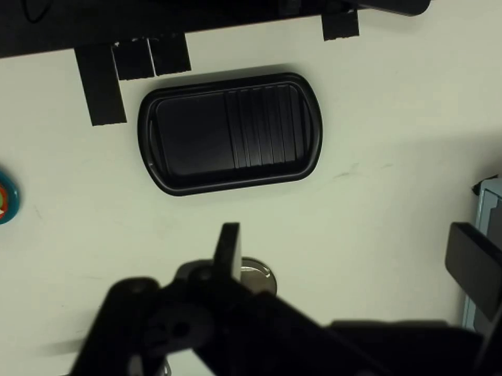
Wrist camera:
What distance is the black tray from the camera at? 55.1 centimetres
Does the black tray have a width larger than 9 centimetres? yes
Report the longest visible dimension of the black tray. 25.7 centimetres
